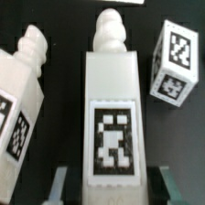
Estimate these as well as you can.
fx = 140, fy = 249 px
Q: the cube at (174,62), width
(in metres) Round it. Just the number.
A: 0.04
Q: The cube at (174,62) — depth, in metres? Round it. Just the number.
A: 0.13
